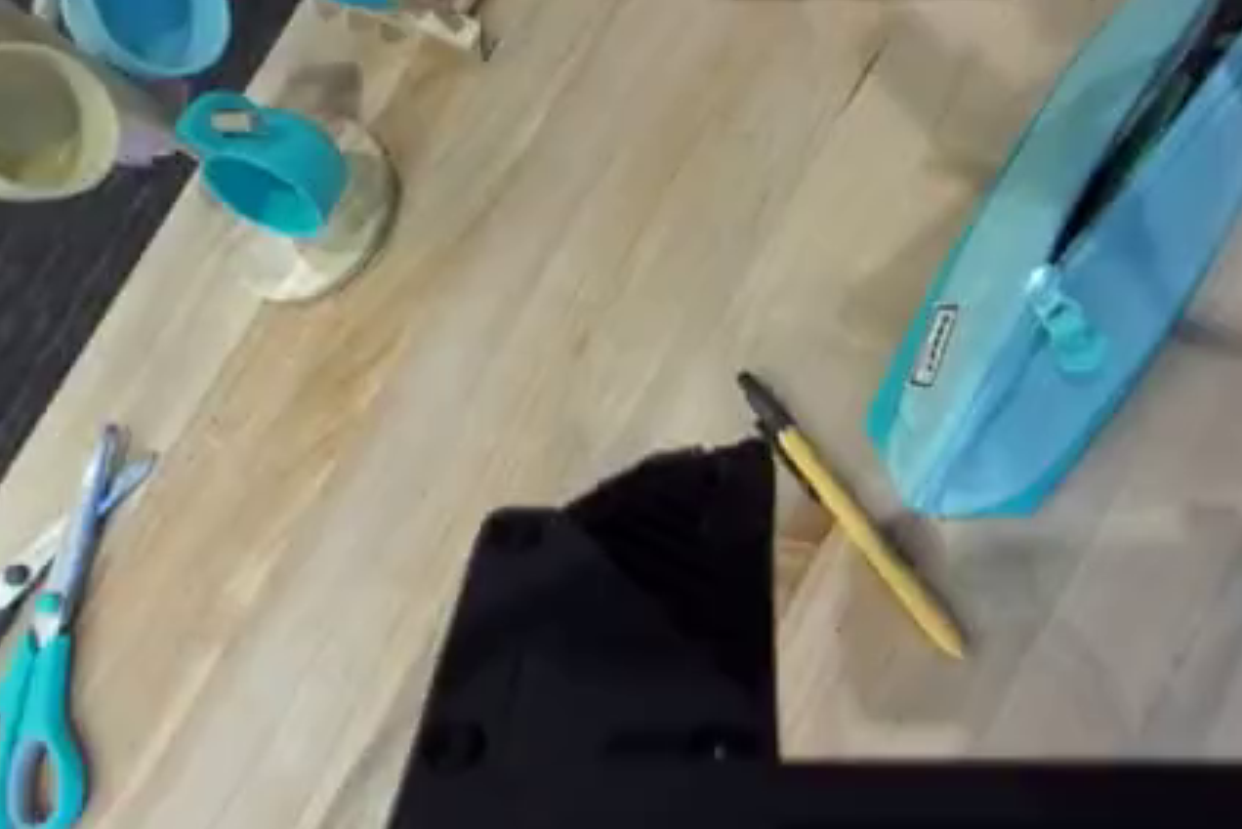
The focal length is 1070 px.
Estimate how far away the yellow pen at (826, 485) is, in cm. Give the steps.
Physical span ≈ 14.8 cm
Edge pixels: (738, 374), (962, 656)
Span in pixels = √((962 − 738)² + (656 − 374)²) = 360 px
Depth = focal length × physical span ÷ span in pixels = 1070 × 14.8 ÷ 360 = 44.0 cm
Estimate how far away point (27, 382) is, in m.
1.736
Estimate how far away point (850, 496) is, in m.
0.442
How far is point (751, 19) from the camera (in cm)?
50.6
